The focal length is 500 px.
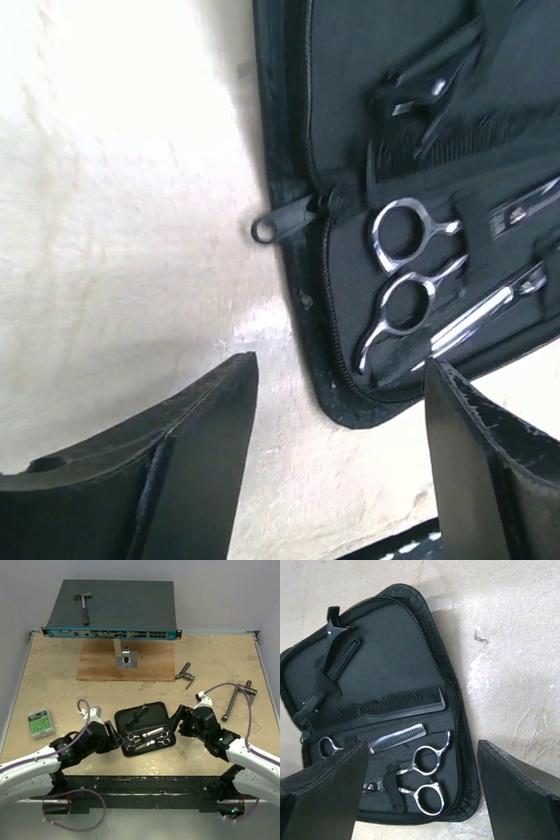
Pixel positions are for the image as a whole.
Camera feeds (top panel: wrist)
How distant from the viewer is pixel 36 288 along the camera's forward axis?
0.150 metres

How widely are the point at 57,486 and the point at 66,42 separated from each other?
0.400ft

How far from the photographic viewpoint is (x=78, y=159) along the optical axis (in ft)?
0.486

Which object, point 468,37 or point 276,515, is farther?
point 276,515

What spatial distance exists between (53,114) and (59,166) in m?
0.014

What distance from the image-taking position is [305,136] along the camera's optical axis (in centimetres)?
16.1

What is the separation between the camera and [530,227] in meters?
0.218

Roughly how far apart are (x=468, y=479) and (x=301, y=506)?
0.140m

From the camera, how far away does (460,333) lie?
0.214 m

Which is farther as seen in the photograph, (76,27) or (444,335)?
(444,335)

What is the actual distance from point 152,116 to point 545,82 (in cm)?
16.2

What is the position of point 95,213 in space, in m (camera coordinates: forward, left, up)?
(0.152, 0.051, 0.019)

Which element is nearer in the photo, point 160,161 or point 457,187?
point 160,161

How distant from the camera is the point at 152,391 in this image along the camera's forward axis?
0.557ft

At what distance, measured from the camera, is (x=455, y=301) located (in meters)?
0.208

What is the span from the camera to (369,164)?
17.4 centimetres

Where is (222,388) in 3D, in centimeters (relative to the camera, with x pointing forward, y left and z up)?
(11.4, 1.2, -2.4)
